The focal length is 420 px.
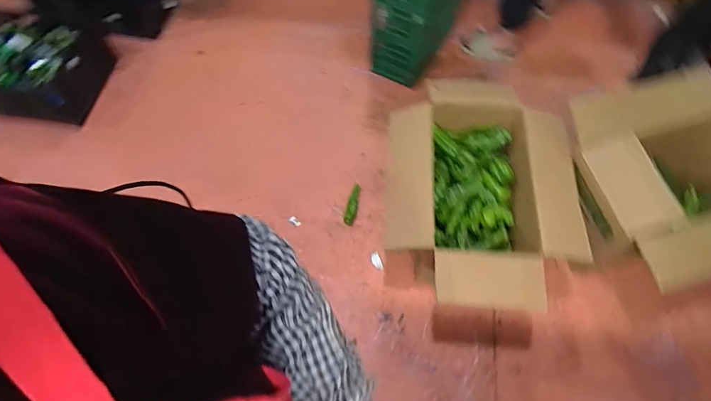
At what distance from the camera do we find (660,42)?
85.34 inches

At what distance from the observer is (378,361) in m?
1.398

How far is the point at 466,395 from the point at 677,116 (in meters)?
1.246

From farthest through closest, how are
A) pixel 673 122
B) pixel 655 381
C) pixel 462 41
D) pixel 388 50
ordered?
1. pixel 462 41
2. pixel 388 50
3. pixel 673 122
4. pixel 655 381

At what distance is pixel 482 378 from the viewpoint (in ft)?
4.334

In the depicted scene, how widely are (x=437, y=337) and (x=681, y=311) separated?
2.839 feet

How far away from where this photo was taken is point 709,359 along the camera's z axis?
1.385 meters

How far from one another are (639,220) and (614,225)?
0.067 m

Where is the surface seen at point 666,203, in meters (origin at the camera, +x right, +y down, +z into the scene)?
(0.902, 0.009, 1.229)

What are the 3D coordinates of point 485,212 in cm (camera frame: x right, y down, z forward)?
(44.1, 4.0, 143.5)

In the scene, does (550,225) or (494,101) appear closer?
(550,225)

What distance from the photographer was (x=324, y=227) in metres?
1.660

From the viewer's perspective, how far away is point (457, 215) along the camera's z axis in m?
1.418

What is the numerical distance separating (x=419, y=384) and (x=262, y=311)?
111.6 cm

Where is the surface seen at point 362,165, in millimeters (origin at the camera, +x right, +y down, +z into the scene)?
(32, -160, 1921)

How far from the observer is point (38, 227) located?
0.652 feet

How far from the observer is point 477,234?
1407mm

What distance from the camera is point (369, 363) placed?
139.8 cm

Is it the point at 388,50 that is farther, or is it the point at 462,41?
the point at 462,41

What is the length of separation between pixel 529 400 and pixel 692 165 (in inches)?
40.94

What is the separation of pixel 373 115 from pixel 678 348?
4.843 ft

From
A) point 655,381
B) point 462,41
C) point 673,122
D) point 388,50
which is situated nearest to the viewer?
point 655,381
